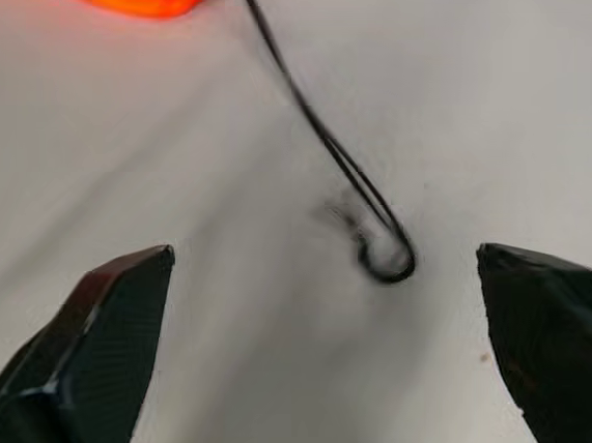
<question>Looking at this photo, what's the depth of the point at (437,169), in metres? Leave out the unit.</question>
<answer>0.188</answer>
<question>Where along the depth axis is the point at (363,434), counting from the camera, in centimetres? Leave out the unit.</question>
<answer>11.9</answer>
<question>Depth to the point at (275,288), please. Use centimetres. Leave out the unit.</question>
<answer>15.1</answer>
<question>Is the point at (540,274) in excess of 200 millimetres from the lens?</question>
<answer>No</answer>
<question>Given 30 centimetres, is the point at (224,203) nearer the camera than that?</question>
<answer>Yes</answer>
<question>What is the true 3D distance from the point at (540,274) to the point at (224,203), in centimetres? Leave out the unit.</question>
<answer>11.9</answer>
